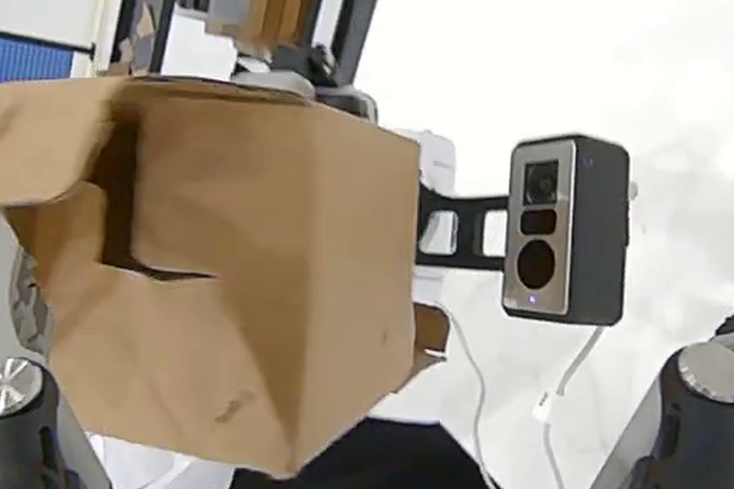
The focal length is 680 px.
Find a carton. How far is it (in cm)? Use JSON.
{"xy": [218, 276], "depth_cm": 14.8}
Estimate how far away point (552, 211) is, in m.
0.240
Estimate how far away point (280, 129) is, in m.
0.147
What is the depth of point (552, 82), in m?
0.546
